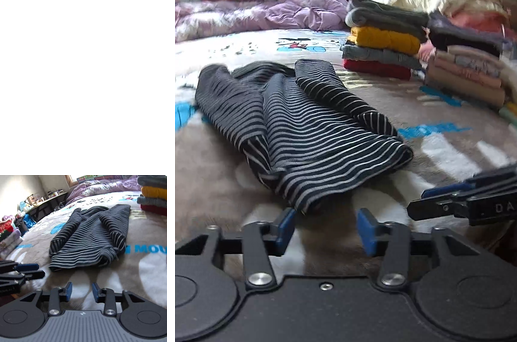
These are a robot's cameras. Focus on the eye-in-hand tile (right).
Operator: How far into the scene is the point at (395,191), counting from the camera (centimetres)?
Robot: The point at (395,191) sits about 26.5 centimetres away.
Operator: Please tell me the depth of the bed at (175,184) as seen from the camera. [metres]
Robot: 0.206 metres or so.
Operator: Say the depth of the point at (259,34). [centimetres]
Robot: The camera is 103.6 centimetres from the point at (259,34).
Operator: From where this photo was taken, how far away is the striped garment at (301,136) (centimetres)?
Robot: I'd estimate 28.5 centimetres.
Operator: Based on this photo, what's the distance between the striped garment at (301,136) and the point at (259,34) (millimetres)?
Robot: It's about 1131 millimetres.
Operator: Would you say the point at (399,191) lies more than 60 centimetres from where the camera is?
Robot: No
